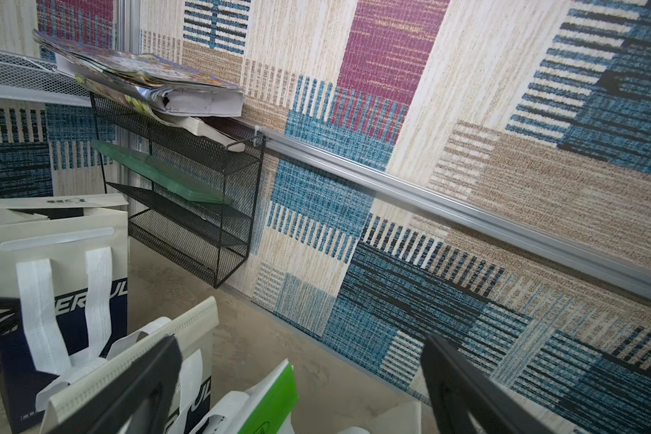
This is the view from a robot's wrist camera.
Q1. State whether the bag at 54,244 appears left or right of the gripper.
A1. Left

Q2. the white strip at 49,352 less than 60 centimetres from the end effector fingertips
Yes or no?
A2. Yes

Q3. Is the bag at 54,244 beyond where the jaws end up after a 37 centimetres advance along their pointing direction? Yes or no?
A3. No

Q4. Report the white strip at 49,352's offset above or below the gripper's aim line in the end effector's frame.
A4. 17.1 centimetres down

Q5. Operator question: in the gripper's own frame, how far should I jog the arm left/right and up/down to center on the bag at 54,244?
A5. 26.9 centimetres left, 6.5 centimetres down

